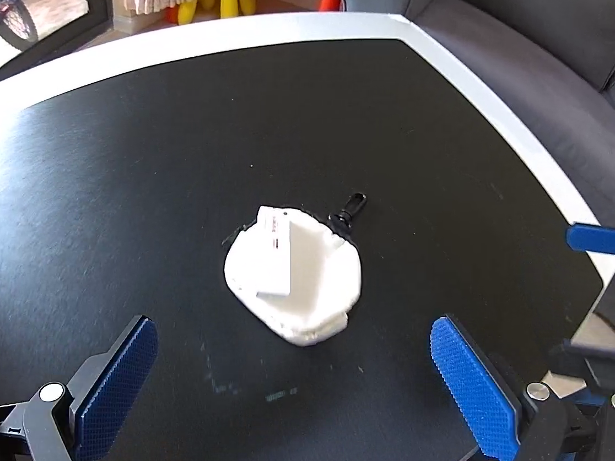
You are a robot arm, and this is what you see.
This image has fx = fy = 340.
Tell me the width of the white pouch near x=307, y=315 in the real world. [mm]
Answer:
81 millimetres.
